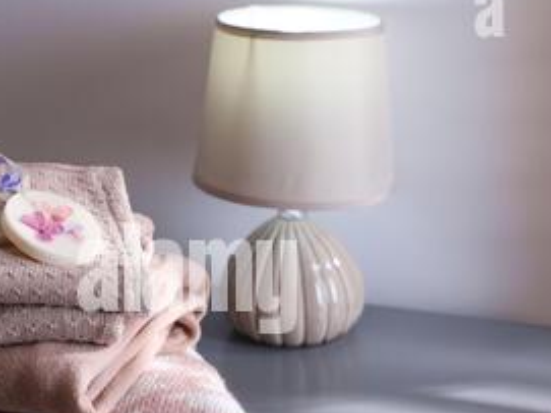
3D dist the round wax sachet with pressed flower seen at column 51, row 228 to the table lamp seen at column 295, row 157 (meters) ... 0.29
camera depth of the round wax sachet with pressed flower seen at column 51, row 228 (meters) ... 1.52
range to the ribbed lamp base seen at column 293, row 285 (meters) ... 1.79
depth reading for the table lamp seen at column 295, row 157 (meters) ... 1.73
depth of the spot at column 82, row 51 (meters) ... 1.96
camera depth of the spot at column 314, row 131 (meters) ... 1.73
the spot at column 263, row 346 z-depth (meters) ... 1.82
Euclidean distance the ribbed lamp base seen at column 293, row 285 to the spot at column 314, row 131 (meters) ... 0.14
